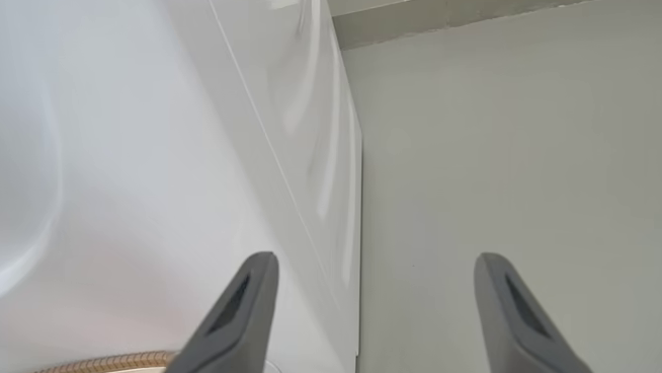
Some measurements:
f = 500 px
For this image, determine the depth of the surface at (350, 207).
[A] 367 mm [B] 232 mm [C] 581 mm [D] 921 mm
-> [C]
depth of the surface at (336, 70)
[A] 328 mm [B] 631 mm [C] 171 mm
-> [B]
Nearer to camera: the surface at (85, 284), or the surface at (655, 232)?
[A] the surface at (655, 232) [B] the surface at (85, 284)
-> [B]
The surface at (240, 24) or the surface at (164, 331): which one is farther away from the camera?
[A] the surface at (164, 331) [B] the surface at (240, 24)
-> [A]
